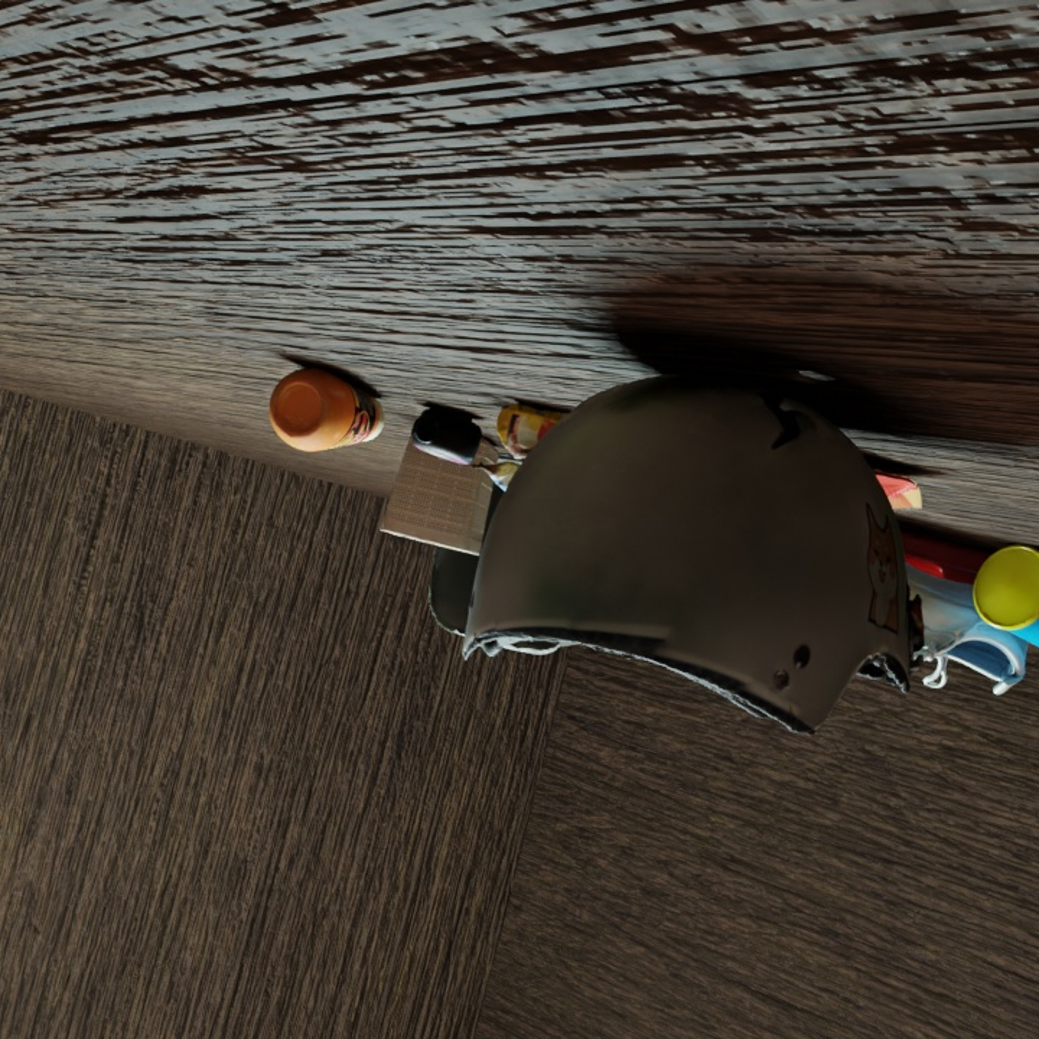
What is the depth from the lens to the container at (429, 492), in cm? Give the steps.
Opposite edges: (393, 484), (488, 516)
Actual span across the line of sight ~ 9.9 cm
Span in pixels = sqrt((488 - 393)**2 + (516 - 484)**2) = 100 px
Focal length ~ 1320 px
Distance = focal length * actual span / span in pixels = 1320 * 9.9 / 100 = 130.7 cm
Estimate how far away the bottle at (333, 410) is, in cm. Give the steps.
Opposite edges: (268, 410), (382, 410)
Actual span across the line of sight ~ 9.5 cm
Span in pixels = 382 - 268 = 114 px
Distance = focal length * actual span / span in pixels = 1320 * 9.5 / 114 = 110.0 cm
